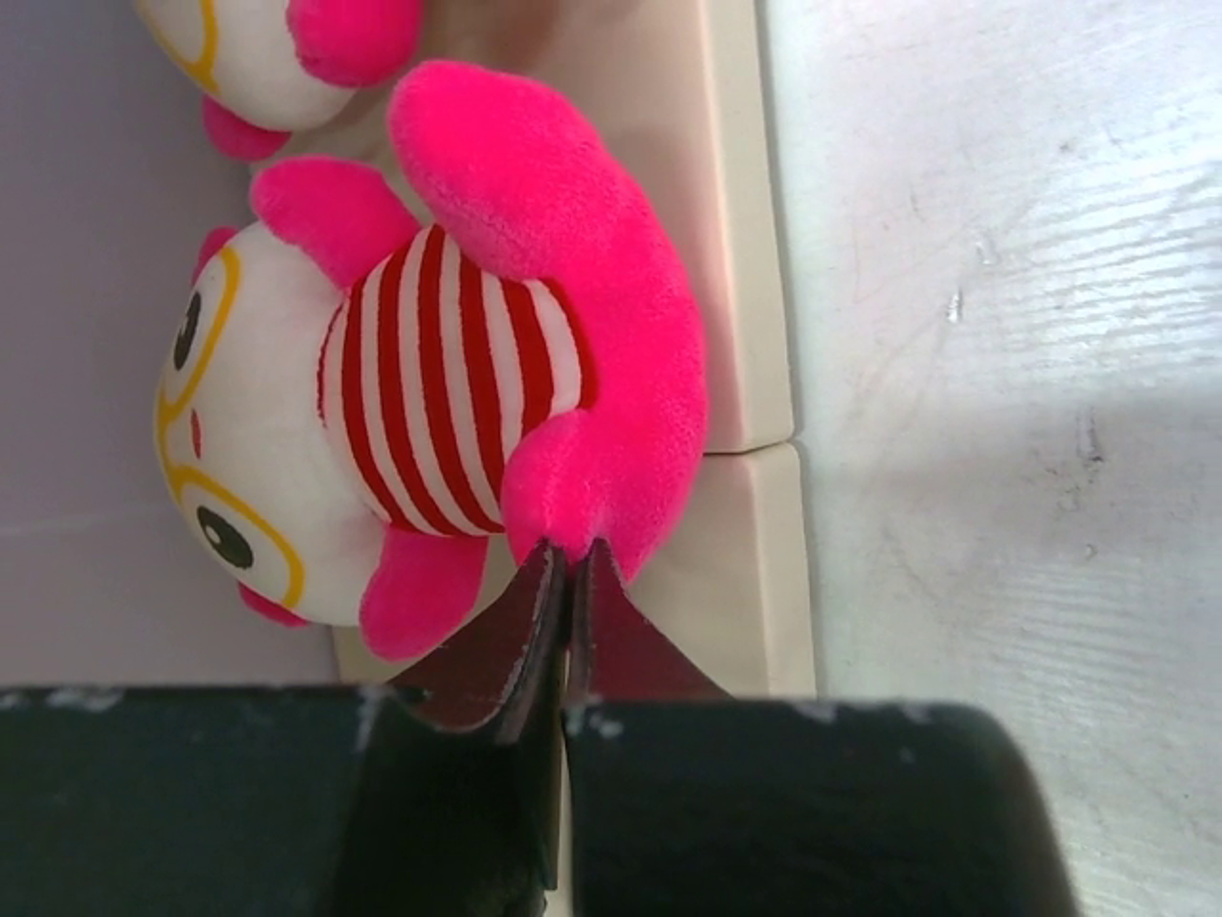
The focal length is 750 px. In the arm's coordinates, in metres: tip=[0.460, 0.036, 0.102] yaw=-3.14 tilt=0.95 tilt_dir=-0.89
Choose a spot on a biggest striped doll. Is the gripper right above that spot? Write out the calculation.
Biggest striped doll: at (392, 390)
Where the gripper would land: (738, 501)
Gap right in the picture ≈ -0.053 m
Gap up in the picture ≈ 0.029 m
Picture right, in the arm's axes = (cos(yaw), sin(yaw)) = (cos(-3.14), sin(-3.14)) = (-1.000, -0.002)
Picture up, in the arm's axes = (-sin(yaw), cos(yaw)) = (0.002, -1.000)
Move = gap right × picture right + gap up × picture up = -0.053 × (-1.000, -0.002) + 0.029 × (0.002, -1.000) = (0.053, -0.029) m
New position = tip + move = (0.460, 0.036) + (0.053, -0.029) = (0.513, 0.007) m
Distance to move = √(0.053² + (-0.029)²) = 0.060 m
Lined up (within 0.02 m)? 0.060 ≥ 0.02, so no
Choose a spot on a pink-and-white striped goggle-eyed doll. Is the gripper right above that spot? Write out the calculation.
Pink-and-white striped goggle-eyed doll: at (277, 65)
Where the gripper would land: (738, 501)
Gap right in the picture ≈ -0.115 m
Gap up in the picture ≈ 0.113 m
Picture right, in the arm's axes = (cos(yaw), sin(yaw)) = (cos(-3.14), sin(-3.14)) = (-1.000, -0.002)
Picture up, in the arm's axes = (-sin(yaw), cos(yaw)) = (0.002, -1.000)
Move = gap right × picture right + gap up × picture up = -0.115 × (-1.000, -0.002) + 0.113 × (0.002, -1.000) = (0.115, -0.113) m
New position = tip + move = (0.460, 0.036) + (0.115, -0.113) = (0.575, -0.077) m
Distance to move = √(0.115² + (-0.113)²) = 0.161 m
Lined up (within 0.02 m)? 0.161 ≥ 0.02, so no
